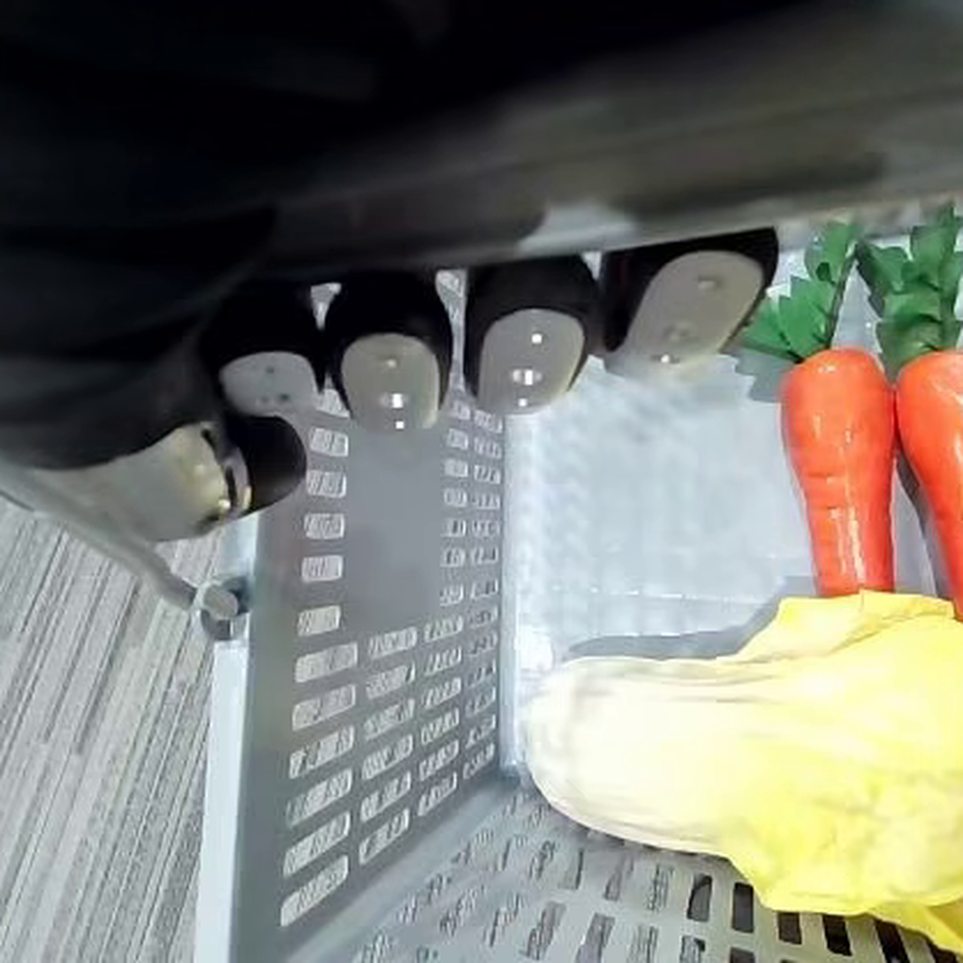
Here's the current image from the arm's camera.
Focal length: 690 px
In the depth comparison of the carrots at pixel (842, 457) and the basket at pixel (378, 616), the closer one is the basket.
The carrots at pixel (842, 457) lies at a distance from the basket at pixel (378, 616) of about 0.202m.
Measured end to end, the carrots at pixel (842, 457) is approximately 0.101m.
